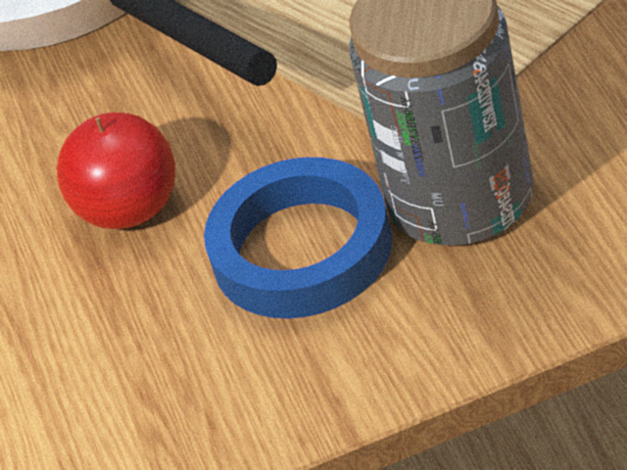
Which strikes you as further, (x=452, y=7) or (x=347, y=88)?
(x=347, y=88)

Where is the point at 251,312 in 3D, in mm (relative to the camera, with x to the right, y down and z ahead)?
(-36, 45, 1254)

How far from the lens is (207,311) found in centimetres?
126.1

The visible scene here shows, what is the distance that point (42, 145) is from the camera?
1.392m

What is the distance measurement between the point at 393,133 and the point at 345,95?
169 mm

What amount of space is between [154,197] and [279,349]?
0.130 metres

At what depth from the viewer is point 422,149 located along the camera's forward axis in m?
1.199

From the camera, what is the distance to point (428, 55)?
1156mm

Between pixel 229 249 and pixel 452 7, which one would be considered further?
pixel 229 249

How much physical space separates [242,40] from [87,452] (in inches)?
10.70

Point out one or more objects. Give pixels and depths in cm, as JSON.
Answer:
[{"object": "jar", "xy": [443, 116], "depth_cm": 118.0}]

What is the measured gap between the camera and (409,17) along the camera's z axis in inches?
46.49

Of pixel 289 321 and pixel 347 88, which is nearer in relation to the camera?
pixel 289 321

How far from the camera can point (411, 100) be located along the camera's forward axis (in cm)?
117.3

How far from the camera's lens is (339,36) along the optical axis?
1.405 m

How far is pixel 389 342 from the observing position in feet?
3.996

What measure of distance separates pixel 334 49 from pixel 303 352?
0.253m

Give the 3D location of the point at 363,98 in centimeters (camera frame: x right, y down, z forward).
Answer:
(2.8, -7.5, 120.4)
